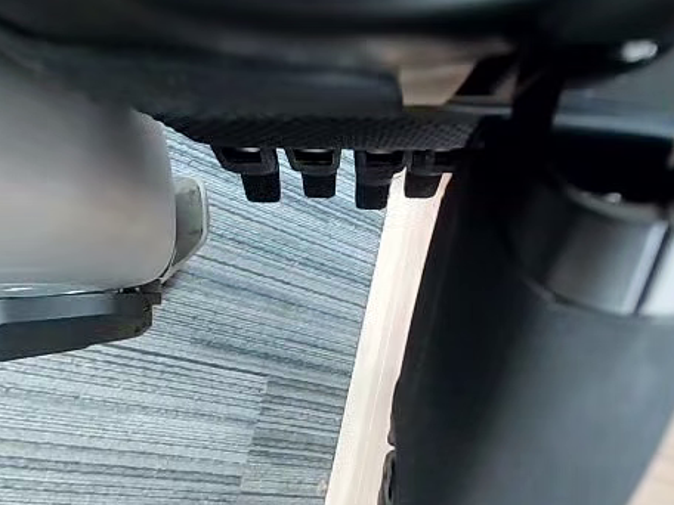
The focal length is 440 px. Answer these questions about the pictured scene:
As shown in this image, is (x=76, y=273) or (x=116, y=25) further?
(x=76, y=273)

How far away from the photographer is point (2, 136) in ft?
0.262

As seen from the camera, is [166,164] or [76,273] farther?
[166,164]

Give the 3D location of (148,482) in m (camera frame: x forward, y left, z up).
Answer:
(0.461, 0.200, -0.244)

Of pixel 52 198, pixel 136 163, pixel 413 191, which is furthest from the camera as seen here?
pixel 413 191

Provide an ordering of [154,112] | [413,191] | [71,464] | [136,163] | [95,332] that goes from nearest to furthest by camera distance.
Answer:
[154,112]
[136,163]
[413,191]
[95,332]
[71,464]

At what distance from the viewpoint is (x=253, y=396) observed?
1.728 feet

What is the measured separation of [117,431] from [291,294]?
0.241 m

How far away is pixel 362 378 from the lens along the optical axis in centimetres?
57.8

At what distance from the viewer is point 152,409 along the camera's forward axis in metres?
0.472

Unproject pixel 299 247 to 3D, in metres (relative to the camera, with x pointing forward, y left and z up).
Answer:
(0.576, 0.049, 0.007)

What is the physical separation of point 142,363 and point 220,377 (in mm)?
86

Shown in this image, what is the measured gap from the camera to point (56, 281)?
13.1 centimetres

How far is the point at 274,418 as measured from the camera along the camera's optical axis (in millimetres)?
535

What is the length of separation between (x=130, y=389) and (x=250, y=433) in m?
0.146

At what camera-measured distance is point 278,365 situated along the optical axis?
547 millimetres

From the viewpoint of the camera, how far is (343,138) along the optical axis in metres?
0.079

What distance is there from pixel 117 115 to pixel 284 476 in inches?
20.69

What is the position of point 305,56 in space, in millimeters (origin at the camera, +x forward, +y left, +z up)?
(47, 3, 20)

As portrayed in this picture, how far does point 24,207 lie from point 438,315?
87 millimetres

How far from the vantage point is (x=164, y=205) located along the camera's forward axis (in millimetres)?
149

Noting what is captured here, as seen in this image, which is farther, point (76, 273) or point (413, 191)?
point (413, 191)

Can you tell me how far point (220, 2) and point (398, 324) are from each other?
55.3 centimetres
